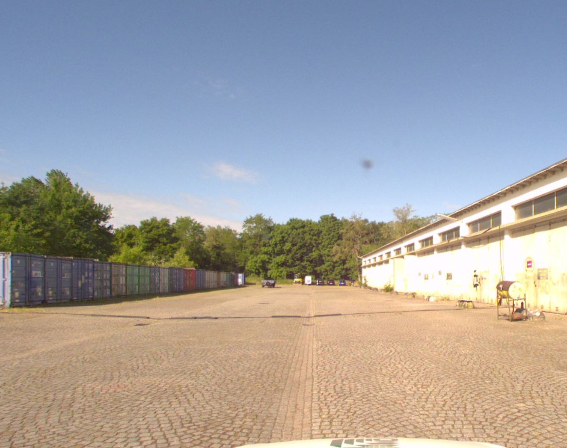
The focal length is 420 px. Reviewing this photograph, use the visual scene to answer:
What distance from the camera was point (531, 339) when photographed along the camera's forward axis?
878 centimetres

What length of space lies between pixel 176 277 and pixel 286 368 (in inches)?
1598

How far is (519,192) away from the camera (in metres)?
17.6

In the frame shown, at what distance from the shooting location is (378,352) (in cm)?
817

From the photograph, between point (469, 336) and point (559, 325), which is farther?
point (559, 325)

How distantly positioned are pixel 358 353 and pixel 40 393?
531 centimetres

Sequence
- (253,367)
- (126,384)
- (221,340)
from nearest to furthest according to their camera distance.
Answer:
(126,384)
(253,367)
(221,340)

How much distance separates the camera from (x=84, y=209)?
64.9m

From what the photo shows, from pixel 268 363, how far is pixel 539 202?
14.5m

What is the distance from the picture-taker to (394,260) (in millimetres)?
42047

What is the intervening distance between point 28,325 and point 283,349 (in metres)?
9.97

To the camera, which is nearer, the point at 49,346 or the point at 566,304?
the point at 49,346

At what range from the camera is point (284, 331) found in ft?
41.1

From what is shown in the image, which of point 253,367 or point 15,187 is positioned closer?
point 253,367

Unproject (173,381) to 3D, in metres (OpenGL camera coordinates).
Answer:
(-1.58, -2.33, -6.32)

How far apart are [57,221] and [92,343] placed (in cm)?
5239

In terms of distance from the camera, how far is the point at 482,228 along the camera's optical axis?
80.6 ft

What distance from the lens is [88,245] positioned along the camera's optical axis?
65.0m

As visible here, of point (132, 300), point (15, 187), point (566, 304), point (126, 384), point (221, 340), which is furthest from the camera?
point (15, 187)

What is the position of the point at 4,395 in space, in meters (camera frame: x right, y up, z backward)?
(-3.50, -2.21, -5.82)

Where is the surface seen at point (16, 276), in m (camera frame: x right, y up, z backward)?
(-12.21, -2.63, -22.07)

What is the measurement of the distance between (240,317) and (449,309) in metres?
9.50

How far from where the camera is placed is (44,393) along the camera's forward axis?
590 cm
